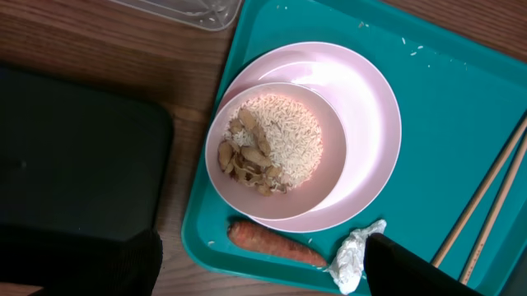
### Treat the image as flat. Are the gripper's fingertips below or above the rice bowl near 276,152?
below

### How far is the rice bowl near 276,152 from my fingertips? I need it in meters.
0.154 meters

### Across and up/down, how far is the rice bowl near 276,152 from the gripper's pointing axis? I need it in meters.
right by 0.011 meters, then down by 0.039 meters

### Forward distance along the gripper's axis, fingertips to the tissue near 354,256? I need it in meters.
0.143 meters

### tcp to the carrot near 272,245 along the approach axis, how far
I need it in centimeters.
13.2 centimeters

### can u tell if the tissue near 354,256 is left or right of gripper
right

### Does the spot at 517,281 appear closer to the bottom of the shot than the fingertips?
yes

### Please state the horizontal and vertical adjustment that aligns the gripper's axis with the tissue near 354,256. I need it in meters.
right by 0.101 meters, then down by 0.166 meters

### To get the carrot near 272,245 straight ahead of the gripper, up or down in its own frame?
down

